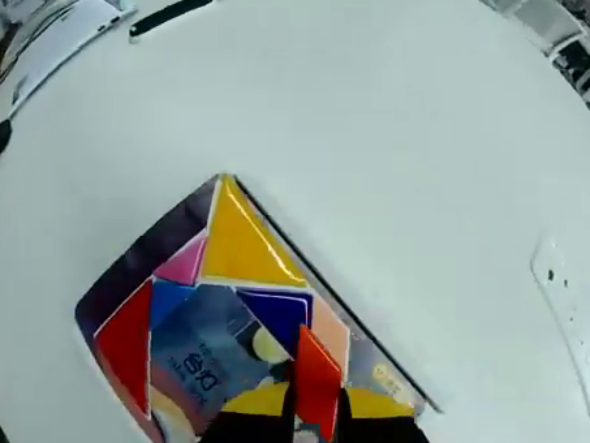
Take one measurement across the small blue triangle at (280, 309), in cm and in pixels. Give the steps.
Actual size ≈ 2.5 cm
Opposite edges: (263, 326), (299, 293)
Apparent size = sqrt((299 - 263)^2 + (326 - 293)^2) = 49 px
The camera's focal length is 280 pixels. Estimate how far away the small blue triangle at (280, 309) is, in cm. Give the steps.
Distance = focal length * actual size / apparent size = 280 * 2.5 / 49 = 14.3 cm
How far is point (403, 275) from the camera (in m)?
0.172
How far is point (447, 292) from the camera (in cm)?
17.3
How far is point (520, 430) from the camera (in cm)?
16.0
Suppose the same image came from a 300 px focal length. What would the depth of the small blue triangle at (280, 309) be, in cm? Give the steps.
Distance = focal length * actual size / apparent size = 300 * 2.5 / 49 = 15.3 cm
